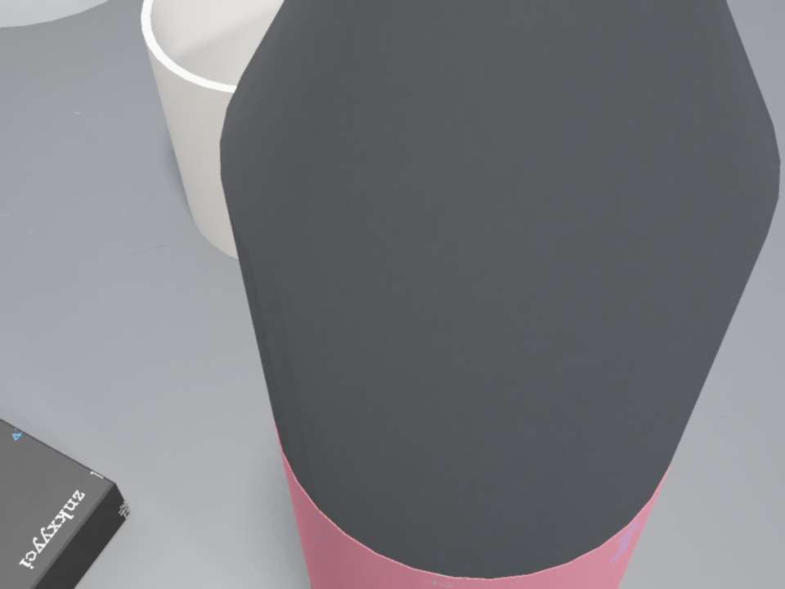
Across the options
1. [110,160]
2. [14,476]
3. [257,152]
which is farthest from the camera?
[110,160]

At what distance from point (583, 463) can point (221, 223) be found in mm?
285

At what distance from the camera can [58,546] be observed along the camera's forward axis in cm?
35.2

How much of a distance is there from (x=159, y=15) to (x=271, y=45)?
266 mm

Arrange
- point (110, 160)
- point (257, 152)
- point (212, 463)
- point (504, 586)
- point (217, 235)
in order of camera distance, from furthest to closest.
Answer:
point (110, 160)
point (217, 235)
point (212, 463)
point (504, 586)
point (257, 152)

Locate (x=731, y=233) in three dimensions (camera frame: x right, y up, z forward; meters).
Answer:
(0.047, 0.009, 0.151)

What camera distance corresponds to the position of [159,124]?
0.497 m

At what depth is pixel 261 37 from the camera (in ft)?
1.500

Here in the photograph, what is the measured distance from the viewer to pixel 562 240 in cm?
13.8

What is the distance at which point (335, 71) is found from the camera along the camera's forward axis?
139 millimetres

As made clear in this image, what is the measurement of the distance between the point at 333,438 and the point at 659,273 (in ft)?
0.214

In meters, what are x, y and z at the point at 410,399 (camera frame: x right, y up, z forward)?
(0.003, -0.015, 0.158)

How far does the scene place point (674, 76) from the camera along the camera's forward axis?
0.444ft

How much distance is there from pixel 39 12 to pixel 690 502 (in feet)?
1.253

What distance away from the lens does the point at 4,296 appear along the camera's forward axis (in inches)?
17.41

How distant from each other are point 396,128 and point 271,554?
0.881ft

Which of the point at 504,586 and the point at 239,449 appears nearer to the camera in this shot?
the point at 504,586

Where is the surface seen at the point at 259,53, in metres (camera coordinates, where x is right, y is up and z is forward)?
(-0.020, 0.036, 0.163)

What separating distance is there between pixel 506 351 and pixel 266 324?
0.046m

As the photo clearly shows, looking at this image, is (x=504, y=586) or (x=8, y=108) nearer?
(x=504, y=586)

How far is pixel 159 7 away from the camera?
15.92 inches

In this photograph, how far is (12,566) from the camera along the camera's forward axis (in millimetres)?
348

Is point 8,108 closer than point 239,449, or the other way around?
point 239,449
